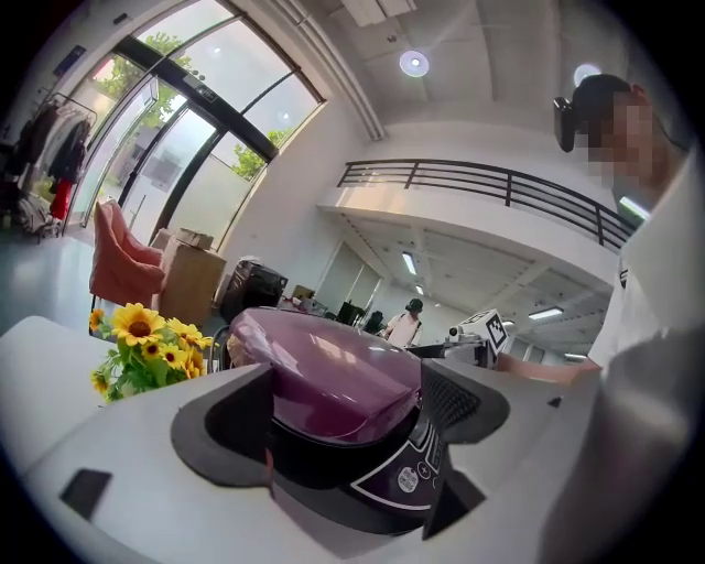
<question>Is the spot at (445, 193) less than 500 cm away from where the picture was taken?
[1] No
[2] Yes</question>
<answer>2</answer>
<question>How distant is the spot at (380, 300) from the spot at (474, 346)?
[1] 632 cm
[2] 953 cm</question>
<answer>1</answer>
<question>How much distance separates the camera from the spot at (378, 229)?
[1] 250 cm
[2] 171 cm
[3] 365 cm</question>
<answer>3</answer>
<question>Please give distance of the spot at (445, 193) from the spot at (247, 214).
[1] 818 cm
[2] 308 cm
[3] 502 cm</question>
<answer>2</answer>
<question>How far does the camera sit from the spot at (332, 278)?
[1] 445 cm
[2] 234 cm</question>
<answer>1</answer>
